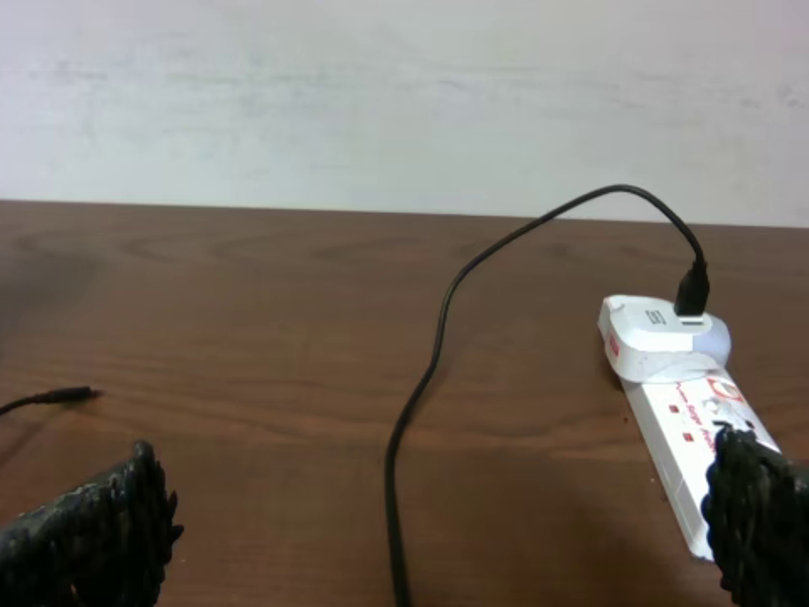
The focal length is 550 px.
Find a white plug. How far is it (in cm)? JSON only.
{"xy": [669, 351], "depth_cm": 32.6}
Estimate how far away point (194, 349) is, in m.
0.400
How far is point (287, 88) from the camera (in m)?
0.561
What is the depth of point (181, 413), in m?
0.343
